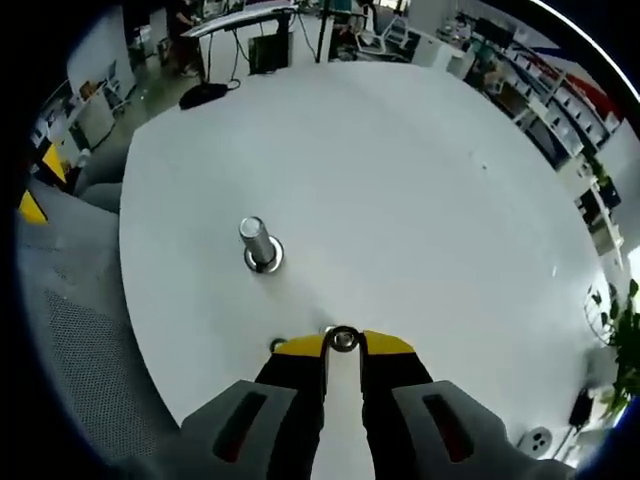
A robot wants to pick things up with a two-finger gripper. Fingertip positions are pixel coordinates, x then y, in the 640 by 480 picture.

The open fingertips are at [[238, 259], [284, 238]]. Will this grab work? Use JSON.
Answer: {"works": true}

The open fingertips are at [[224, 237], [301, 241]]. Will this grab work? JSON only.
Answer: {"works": true}

